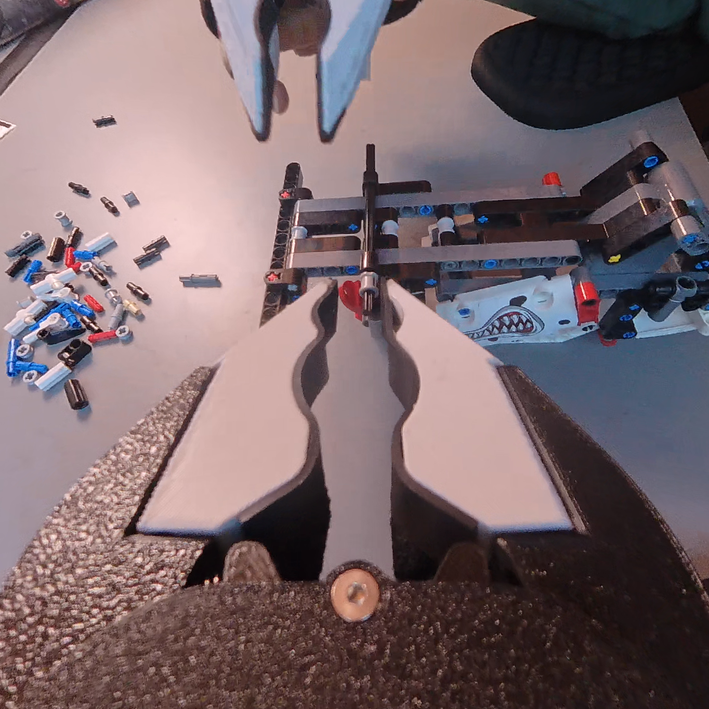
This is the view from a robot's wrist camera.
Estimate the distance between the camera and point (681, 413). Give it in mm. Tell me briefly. About 197 mm.
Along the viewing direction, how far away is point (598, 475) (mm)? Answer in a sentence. Its depth is about 72 mm.
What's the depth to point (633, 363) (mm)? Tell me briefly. Estimated at 211 mm.
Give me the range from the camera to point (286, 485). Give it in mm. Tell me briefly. Close to 71 mm.
